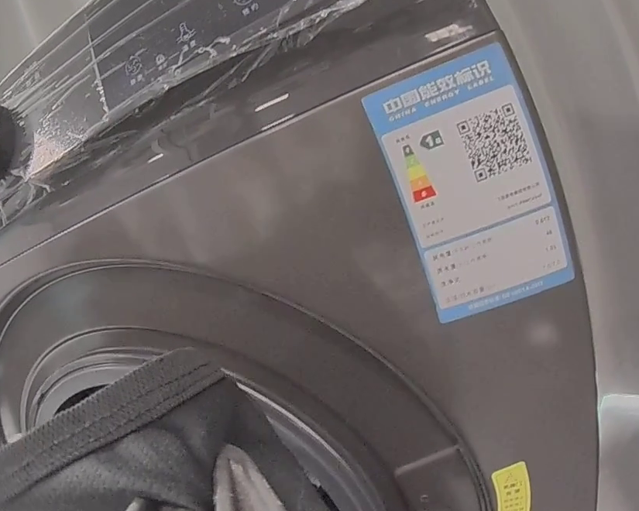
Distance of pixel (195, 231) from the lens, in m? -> It's 0.200 m away.
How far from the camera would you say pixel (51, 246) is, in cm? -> 21.9 cm.
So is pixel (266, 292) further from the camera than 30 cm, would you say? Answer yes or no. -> No
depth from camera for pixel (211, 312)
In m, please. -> Maybe 0.217 m.
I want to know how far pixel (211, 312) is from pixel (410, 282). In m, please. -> They're about 0.106 m apart.
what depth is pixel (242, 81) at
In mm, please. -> 175 mm.
